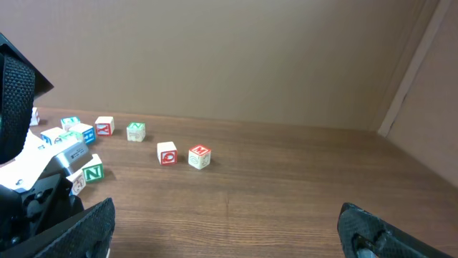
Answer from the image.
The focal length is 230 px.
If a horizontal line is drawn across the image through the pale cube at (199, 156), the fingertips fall below it.
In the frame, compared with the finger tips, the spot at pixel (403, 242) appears lower.
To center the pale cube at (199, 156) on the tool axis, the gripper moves 5.1 centimeters to the left and 14.8 centimeters down.
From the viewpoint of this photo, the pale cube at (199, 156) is 41.7 centimeters away.
